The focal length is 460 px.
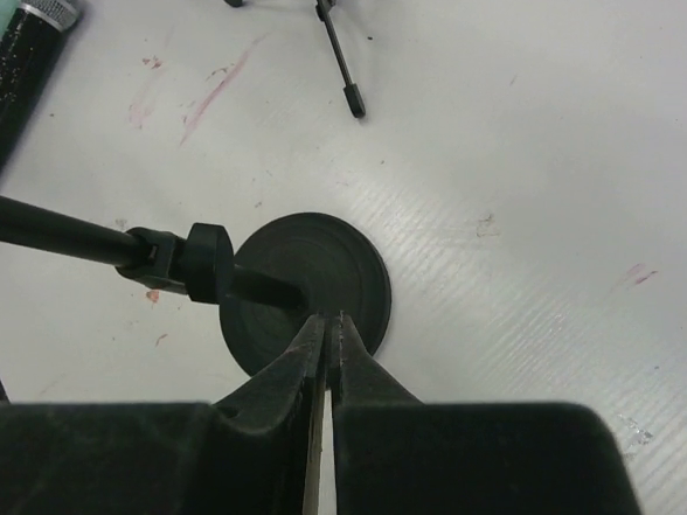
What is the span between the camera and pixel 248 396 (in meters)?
0.084

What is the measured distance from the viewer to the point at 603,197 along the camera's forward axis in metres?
0.248

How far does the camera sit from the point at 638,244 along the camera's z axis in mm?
237

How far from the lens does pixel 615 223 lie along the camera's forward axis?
9.58 inches

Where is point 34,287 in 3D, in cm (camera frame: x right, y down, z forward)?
(-26.9, 2.6, 39.8)

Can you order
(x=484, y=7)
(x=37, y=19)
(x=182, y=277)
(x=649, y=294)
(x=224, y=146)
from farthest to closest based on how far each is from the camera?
(x=37, y=19), (x=224, y=146), (x=484, y=7), (x=649, y=294), (x=182, y=277)

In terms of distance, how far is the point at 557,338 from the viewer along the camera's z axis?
0.787ft

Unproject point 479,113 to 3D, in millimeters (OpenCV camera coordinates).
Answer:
(85, -90, 287)

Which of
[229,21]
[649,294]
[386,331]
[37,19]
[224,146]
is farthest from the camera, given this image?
[37,19]

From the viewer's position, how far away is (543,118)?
27.2 cm

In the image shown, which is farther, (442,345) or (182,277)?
(442,345)

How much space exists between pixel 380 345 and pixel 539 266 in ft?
0.330

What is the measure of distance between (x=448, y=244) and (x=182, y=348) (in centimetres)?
19.8

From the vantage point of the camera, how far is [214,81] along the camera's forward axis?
0.378 meters

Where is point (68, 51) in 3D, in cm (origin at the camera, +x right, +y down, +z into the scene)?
(-27.7, -20.7, 46.4)

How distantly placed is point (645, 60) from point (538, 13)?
0.072m

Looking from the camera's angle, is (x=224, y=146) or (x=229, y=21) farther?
(x=229, y=21)

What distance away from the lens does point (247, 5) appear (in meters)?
0.386

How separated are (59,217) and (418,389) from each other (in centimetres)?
20.0

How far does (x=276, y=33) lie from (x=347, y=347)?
32.8cm

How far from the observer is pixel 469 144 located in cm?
28.5

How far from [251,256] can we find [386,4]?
0.680 feet

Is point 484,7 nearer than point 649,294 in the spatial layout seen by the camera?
No
